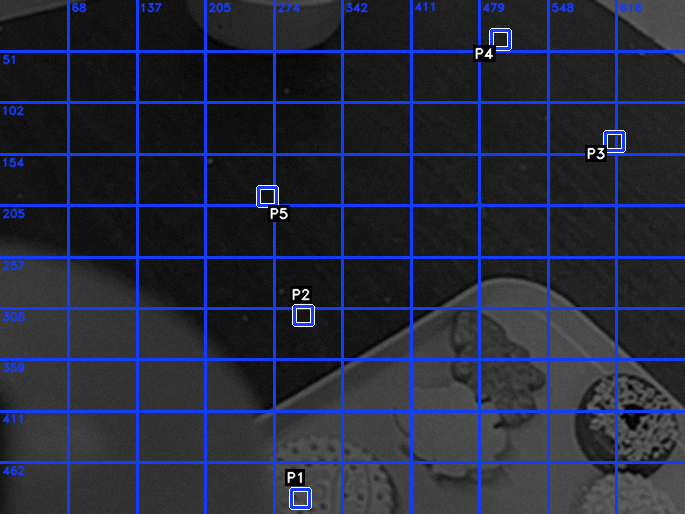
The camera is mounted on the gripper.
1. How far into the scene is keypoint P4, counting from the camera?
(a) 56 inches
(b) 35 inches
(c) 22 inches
(c)
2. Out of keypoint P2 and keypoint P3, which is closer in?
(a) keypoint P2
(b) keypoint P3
(a)
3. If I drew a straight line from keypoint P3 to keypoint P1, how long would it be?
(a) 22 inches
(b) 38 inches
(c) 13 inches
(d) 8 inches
(c)
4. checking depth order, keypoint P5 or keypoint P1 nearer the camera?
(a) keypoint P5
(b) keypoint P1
(b)
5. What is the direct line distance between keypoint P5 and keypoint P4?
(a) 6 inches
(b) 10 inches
(b)
